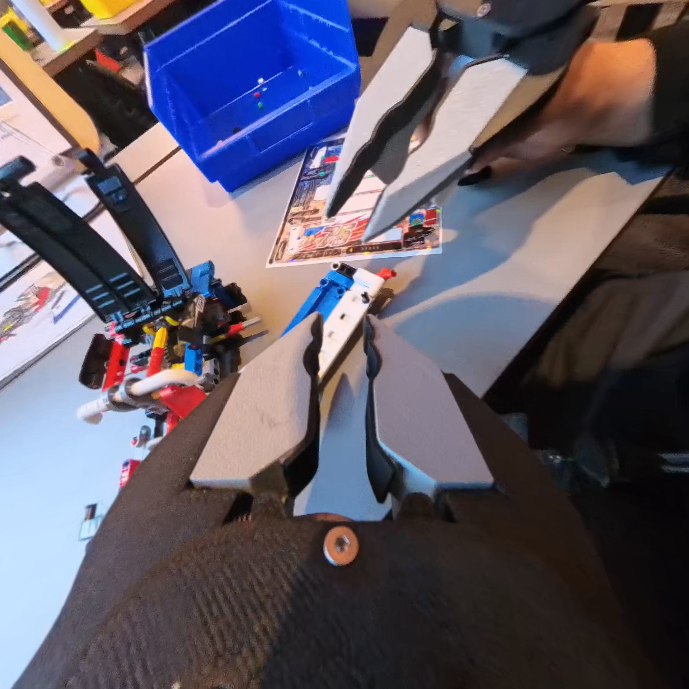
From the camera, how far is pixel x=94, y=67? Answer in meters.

1.440 m.

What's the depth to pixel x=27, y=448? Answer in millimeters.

261 mm.

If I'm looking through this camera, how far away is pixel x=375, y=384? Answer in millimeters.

91 mm.

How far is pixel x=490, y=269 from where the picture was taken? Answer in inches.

8.2 in.

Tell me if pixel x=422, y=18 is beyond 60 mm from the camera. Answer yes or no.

Yes.

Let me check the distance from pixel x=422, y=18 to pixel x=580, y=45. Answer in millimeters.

77 mm.

